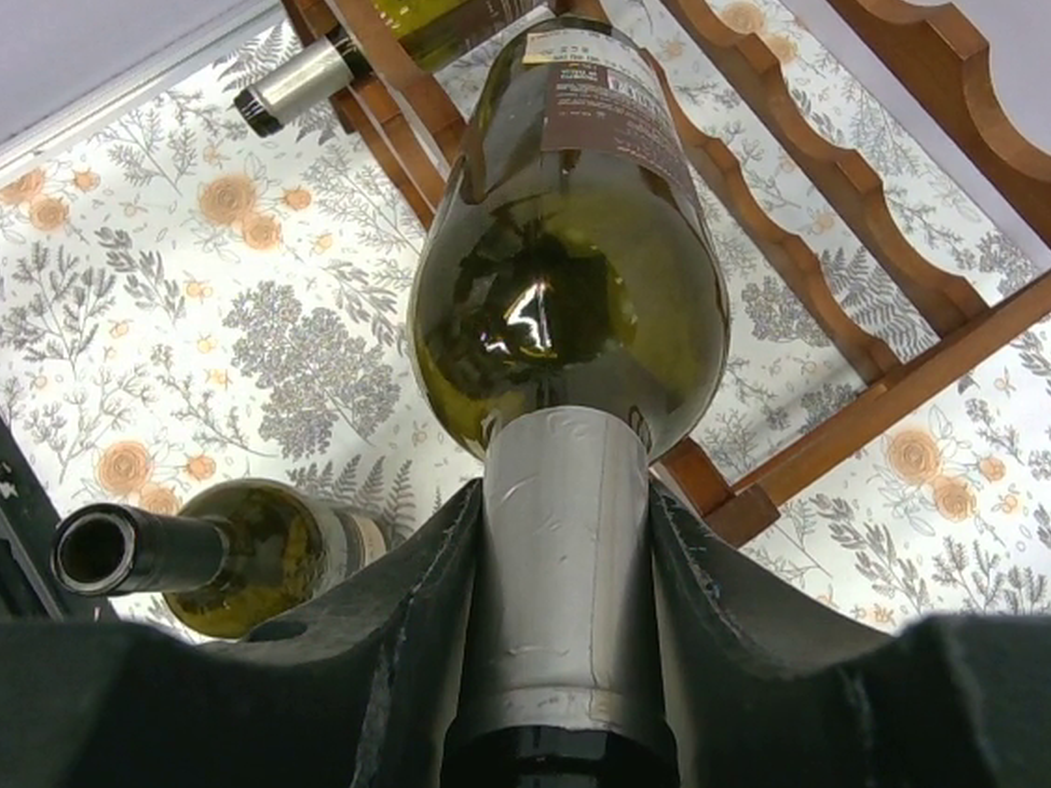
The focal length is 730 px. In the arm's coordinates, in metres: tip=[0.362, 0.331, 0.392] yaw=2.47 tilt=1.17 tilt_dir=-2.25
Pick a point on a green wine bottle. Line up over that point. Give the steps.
Green wine bottle: pixel (569, 285)
Going straight down, the gripper lands at: (561, 501)
Error right in the image ≈ 0.001 m
Error up in the image ≈ 0.037 m
Image right, in the arm's axes = (cos(yaw), sin(yaw)) = (cos(2.47), sin(2.47)) = (-0.783, 0.622)
Image up, in the arm's axes = (-sin(yaw), cos(yaw)) = (-0.622, -0.783)
Move = error right × image right + error up × image up = 0.001 × (-0.783, 0.622) + 0.037 × (-0.622, -0.783) = (-0.024, -0.028) m
Target = tip + move = (0.362, 0.331) + (-0.024, -0.028) = (0.338, 0.303) m
Length of the move = √((-0.024)² + (-0.028)²) = 0.037 m
Lined up before the move (within 0.02 m)? 0.037 ≥ 0.02, so no
